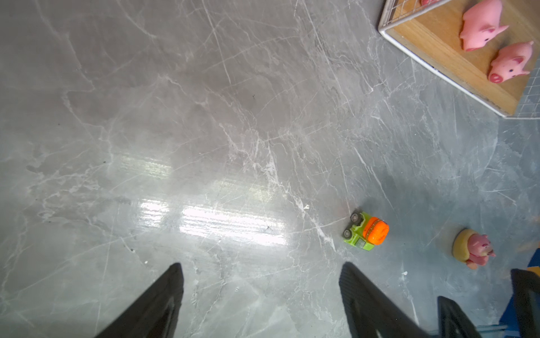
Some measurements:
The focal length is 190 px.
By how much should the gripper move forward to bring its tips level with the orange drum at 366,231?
115mm
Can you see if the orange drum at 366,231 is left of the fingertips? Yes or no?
no
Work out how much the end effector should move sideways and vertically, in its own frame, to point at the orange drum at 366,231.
right 132mm / down 87mm
